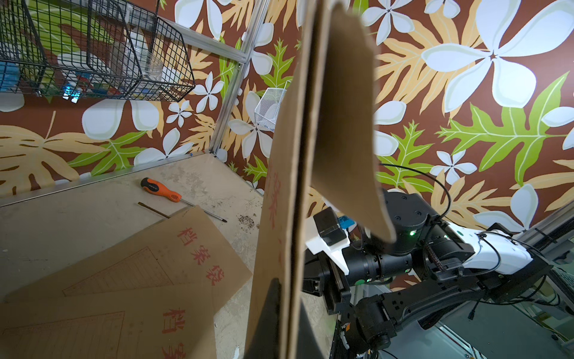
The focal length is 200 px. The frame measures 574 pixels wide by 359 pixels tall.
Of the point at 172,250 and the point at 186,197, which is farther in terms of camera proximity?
the point at 186,197

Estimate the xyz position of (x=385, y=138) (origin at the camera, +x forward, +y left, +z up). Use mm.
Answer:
(629, -314, 112)

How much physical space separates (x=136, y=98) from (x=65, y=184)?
33.0 centimetres

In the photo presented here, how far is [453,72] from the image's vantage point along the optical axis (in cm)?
52.1

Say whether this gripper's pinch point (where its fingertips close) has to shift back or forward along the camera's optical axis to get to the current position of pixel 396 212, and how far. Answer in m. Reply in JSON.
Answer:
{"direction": "forward", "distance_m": 0.158}

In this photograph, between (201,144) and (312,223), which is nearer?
(312,223)

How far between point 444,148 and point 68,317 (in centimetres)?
88.6

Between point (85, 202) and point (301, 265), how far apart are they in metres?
0.616

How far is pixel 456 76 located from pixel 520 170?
28.4 cm

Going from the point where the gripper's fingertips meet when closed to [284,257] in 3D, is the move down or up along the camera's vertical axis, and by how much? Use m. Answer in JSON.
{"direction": "up", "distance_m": 0.023}

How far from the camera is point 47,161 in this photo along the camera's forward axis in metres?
0.446

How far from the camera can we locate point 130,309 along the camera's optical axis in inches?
14.19

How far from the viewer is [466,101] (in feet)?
1.725

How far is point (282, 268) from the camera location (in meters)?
0.075

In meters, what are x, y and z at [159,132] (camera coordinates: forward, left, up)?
(0.652, 0.409, 0.133)

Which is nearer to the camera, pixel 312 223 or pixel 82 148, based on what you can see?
pixel 312 223

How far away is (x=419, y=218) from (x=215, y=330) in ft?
1.374

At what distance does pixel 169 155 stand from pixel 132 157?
13.2 centimetres

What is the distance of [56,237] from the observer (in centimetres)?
39.3

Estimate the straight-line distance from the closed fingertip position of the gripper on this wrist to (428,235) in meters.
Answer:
0.246

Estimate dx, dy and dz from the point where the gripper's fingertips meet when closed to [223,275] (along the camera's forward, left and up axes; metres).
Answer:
(0.394, 0.149, -0.174)

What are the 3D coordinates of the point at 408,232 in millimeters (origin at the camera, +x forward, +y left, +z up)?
(241, -148, -62)

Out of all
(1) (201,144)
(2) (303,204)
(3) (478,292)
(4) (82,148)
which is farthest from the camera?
(1) (201,144)

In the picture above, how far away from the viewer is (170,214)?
55.2 centimetres

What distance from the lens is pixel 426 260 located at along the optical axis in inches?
10.84

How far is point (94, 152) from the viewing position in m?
0.519

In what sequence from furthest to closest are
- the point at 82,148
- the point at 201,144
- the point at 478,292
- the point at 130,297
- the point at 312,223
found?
the point at 201,144 > the point at 82,148 > the point at 478,292 > the point at 130,297 > the point at 312,223
